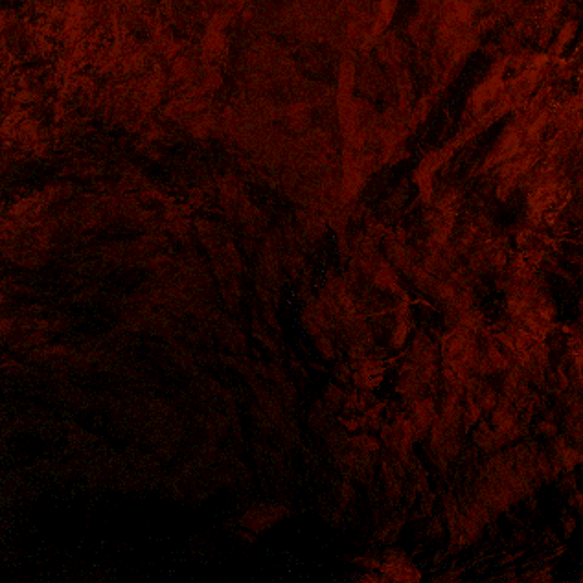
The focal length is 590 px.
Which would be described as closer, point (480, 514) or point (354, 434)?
point (480, 514)

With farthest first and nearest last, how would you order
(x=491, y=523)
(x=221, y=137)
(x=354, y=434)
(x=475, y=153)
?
(x=221, y=137) > (x=354, y=434) > (x=475, y=153) > (x=491, y=523)

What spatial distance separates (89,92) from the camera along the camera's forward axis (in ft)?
7.12

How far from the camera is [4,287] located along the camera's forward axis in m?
2.31

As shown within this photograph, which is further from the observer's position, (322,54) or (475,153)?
(322,54)

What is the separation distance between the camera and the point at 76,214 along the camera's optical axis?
88.2 inches

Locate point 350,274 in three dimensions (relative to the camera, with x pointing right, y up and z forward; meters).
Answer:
(0.20, 0.04, 2.03)

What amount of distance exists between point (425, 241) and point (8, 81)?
1.49 metres

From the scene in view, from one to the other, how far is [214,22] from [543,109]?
1.08m

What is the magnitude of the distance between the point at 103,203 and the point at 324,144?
2.76 feet

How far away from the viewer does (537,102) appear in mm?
1852

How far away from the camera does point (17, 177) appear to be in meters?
2.19

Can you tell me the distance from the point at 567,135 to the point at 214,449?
1691 mm

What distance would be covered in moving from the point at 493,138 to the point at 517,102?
0.12 m

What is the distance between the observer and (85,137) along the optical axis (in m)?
2.20

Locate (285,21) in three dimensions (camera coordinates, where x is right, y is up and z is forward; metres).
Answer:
(-0.02, 0.84, 2.07)

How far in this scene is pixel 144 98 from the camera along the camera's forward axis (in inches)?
86.6

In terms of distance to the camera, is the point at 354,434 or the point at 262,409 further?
the point at 262,409

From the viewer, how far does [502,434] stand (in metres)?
1.80

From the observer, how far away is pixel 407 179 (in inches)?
77.8

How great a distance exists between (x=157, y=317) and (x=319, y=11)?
1211mm

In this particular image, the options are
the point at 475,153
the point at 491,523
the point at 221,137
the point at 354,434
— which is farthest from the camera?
the point at 221,137

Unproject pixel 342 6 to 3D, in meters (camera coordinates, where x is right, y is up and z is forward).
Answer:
(0.16, 0.86, 2.02)
